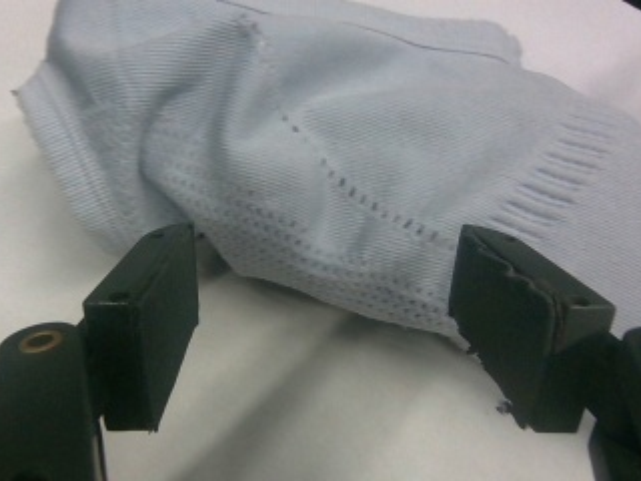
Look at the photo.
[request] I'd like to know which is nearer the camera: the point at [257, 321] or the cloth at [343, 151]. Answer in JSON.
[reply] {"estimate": "cloth at [343, 151]"}
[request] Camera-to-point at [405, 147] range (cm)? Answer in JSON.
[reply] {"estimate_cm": 12.9}
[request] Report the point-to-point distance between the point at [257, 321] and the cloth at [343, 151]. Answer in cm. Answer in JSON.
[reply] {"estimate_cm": 7.4}
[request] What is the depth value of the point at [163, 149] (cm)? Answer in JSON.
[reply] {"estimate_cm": 12.5}
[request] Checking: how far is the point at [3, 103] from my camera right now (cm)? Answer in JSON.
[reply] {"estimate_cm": 18.7}
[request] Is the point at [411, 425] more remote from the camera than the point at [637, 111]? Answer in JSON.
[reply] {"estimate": false}
